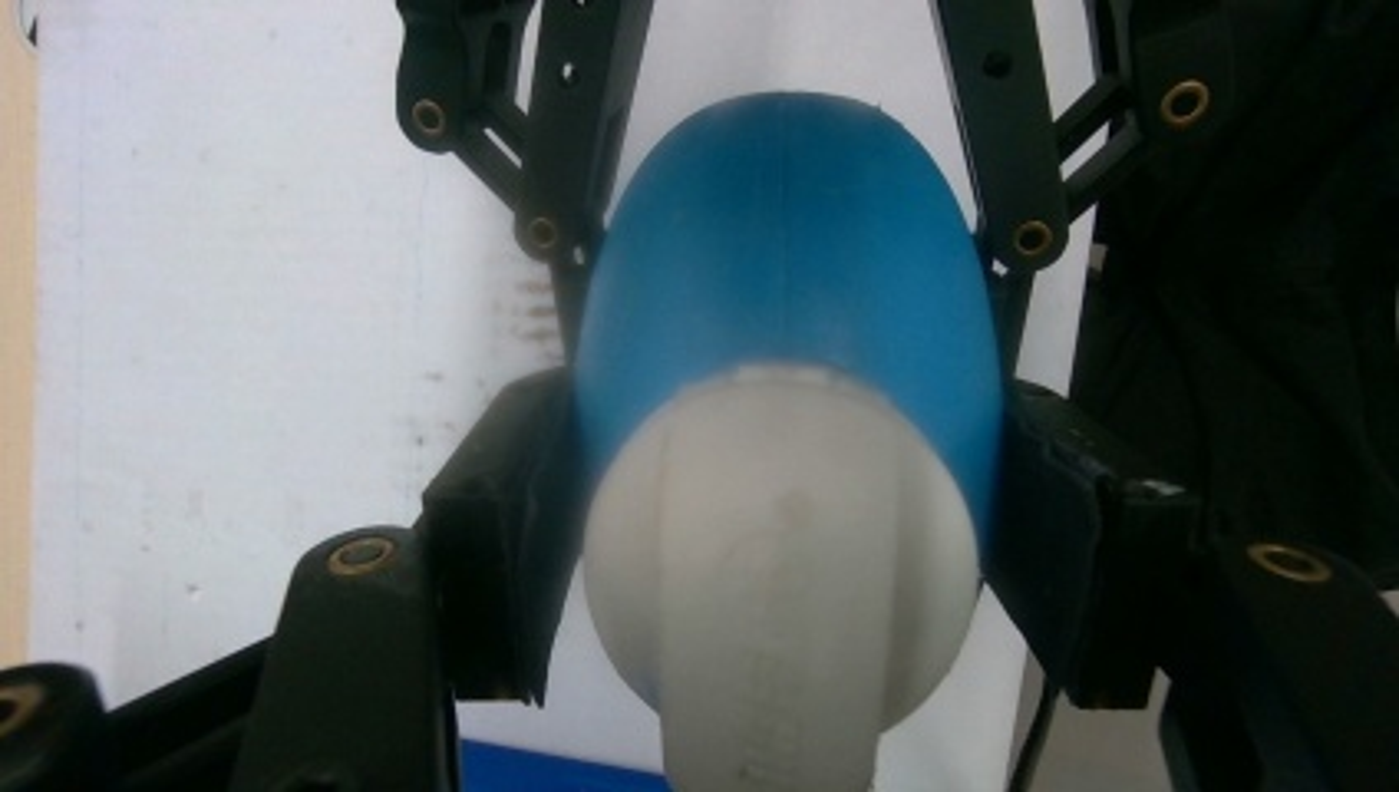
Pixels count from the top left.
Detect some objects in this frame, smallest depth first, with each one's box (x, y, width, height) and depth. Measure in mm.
- blue object: [577, 96, 423, 445]; 94 mm
- black fabric: [1072, 0, 327, 587]; 394 mm

